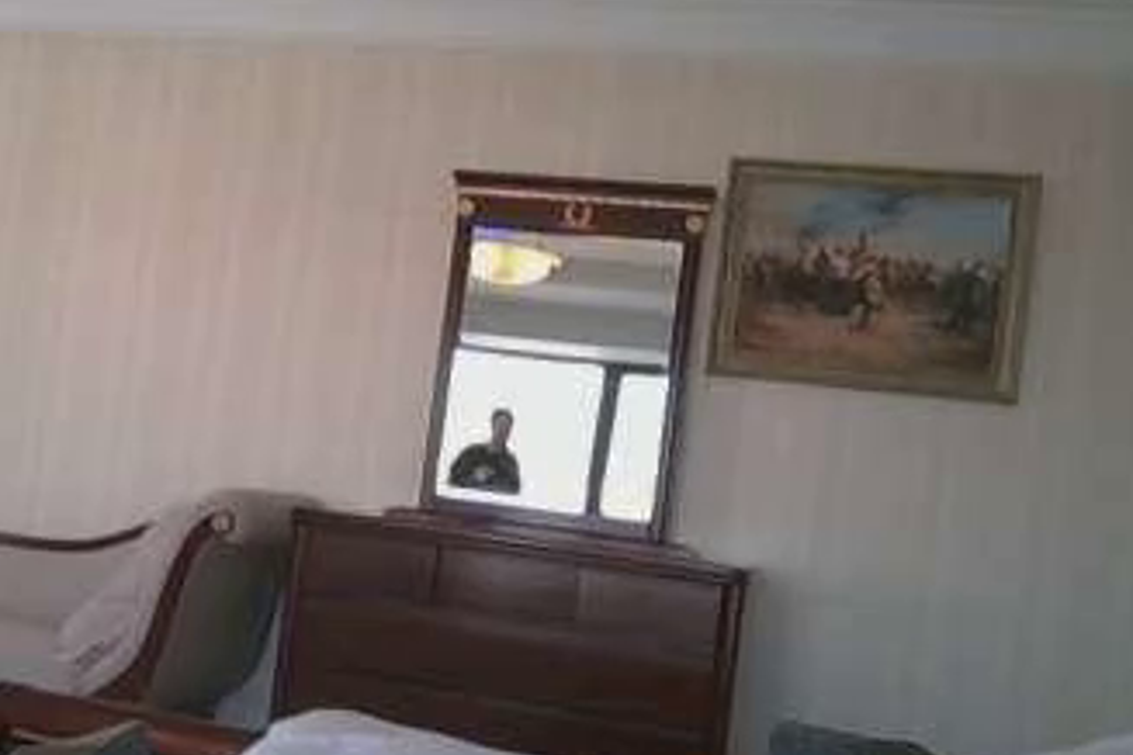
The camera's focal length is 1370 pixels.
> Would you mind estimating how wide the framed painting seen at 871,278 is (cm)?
Approximately 78.8cm.
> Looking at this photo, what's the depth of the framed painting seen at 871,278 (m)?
About 3.686m.
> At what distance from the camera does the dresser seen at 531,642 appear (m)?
3.405m.
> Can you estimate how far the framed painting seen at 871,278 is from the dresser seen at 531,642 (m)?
~1.365m
